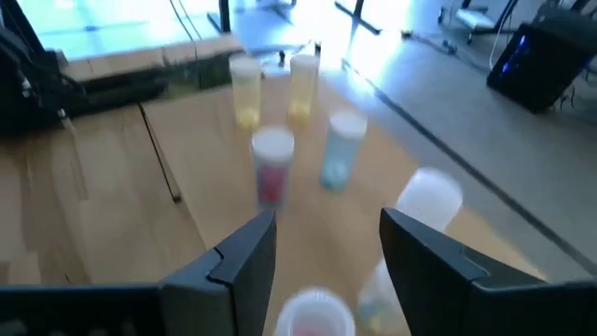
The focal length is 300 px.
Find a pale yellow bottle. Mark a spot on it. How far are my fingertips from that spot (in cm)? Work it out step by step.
Where the fingertips would meet: at (334, 220), depth ≈ 10.9 cm
Pale yellow bottle: at (303, 62), depth ≈ 25.5 cm
Ahead = object depth - fingertip depth = 25.5 - 10.9 = 14.6 cm
Right of the fingertips ≈ -1.2 cm
Down from the fingertips ≈ -10.9 cm
Distance = sqrt(ahead^2 + right^2 + down^2) = sqrt(14.6^2 + (-1.2)^2 + (-10.9)^2) = 18.3 cm
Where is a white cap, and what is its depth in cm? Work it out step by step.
Position in the image: (272, 136)
Edge pixels: (252, 144), (293, 144)
Size in the image = 293 - 252 = 41 px
Physical size ≈ 2.5 cm
Distance = focal length * physical size / size in the image = 300 * 2.5 / 41 = 18.3 cm
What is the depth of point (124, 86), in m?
0.511
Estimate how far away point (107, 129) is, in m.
0.460
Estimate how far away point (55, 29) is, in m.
2.280
